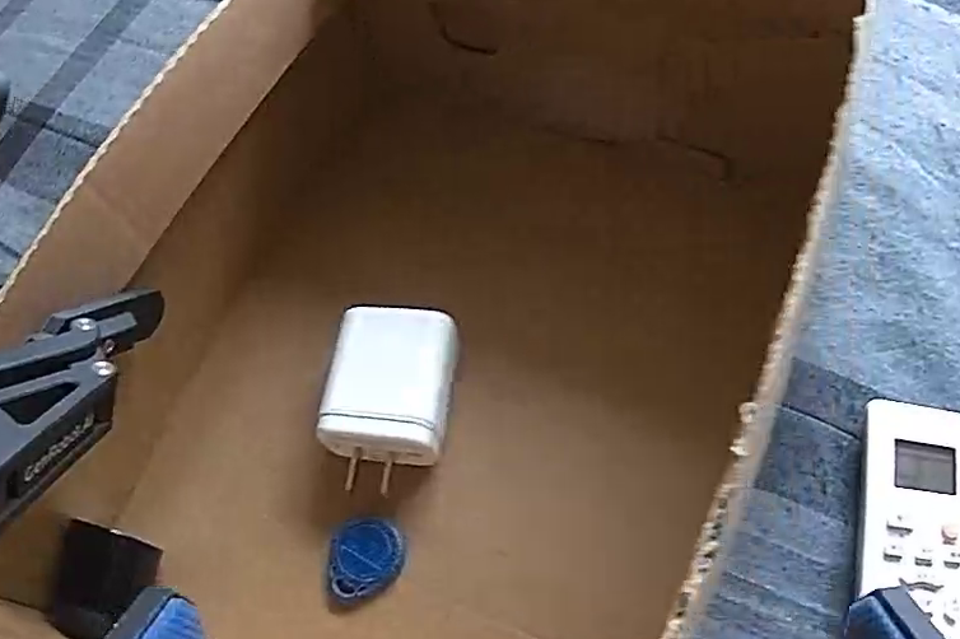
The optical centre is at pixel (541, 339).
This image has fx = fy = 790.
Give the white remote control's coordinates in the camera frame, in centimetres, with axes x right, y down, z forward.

(14.1, 3.3, 25.6)

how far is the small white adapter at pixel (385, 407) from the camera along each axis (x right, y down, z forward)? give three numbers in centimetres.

(-4.9, 1.3, 26.3)

